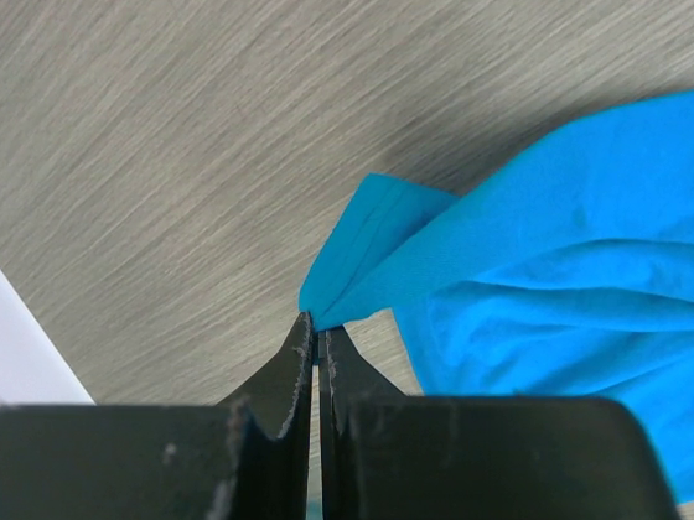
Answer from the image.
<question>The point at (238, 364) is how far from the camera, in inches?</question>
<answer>~14 inches</answer>
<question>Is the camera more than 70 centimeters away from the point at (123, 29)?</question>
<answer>nope</answer>
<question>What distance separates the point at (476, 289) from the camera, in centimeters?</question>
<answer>~26 centimeters</answer>
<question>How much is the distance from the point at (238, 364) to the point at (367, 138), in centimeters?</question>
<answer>~19 centimeters</answer>
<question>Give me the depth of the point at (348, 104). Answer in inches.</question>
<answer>~11 inches</answer>
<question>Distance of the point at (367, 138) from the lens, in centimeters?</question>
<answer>~28 centimeters</answer>
